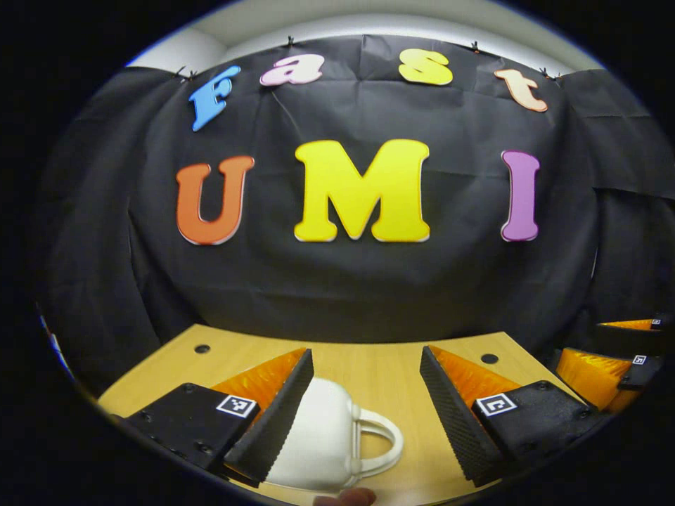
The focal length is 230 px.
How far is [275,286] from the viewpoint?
1.835 feet

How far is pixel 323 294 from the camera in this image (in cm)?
54.6

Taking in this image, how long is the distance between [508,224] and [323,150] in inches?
21.01

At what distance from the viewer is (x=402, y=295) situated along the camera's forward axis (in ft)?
1.719

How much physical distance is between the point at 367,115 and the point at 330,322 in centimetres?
63.2

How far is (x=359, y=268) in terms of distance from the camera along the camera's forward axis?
0.526m

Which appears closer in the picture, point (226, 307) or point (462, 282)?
point (462, 282)

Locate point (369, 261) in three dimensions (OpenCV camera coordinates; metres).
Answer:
(0.075, 0.022, 0.521)

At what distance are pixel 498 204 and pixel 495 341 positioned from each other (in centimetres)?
45.1

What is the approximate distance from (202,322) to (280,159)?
0.631 meters

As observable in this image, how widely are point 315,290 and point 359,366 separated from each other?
9.44 inches

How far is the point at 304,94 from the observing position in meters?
0.497

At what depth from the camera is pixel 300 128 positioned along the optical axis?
51.4cm

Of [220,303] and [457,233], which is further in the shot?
[220,303]

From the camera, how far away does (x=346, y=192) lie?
51.2cm

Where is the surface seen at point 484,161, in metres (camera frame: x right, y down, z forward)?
(0.383, -0.285, 0.455)

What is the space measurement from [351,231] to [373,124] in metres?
0.327

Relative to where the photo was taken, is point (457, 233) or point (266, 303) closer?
point (457, 233)

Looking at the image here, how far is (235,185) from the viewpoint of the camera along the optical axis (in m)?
0.549

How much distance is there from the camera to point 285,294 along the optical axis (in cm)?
55.8

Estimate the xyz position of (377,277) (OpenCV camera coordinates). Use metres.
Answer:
(0.094, 0.066, 0.523)
